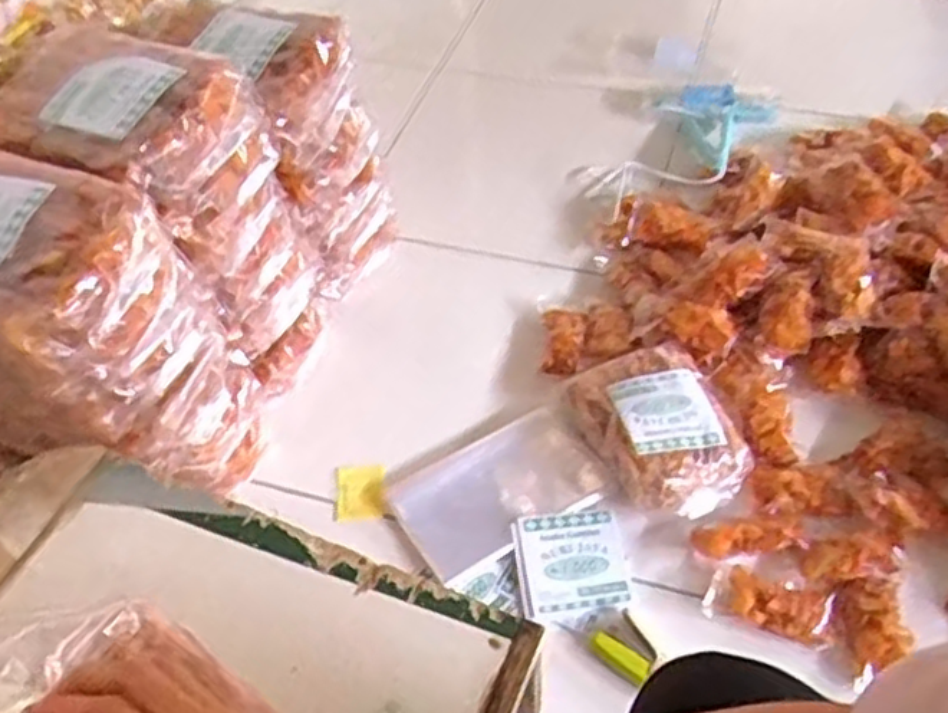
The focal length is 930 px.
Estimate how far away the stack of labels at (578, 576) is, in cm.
88.5
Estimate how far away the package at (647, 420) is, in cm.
94.5
